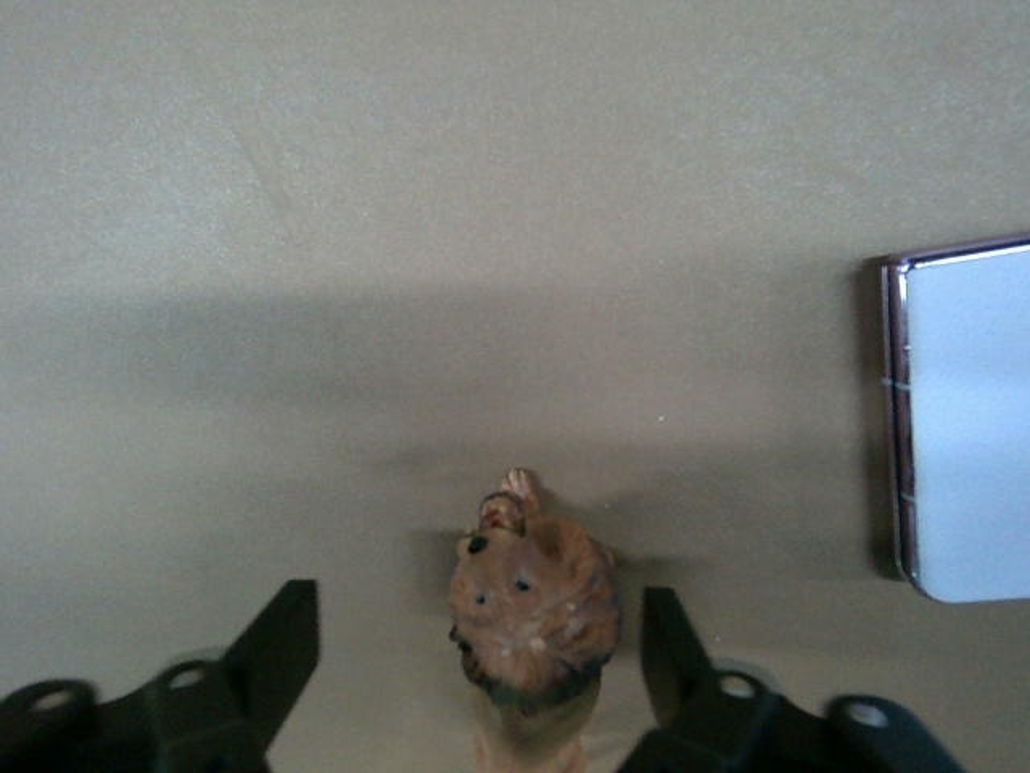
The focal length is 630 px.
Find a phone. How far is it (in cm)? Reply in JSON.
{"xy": [956, 301], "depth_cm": 13.5}
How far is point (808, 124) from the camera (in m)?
0.141
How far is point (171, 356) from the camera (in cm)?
17.6
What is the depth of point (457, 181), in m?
0.154
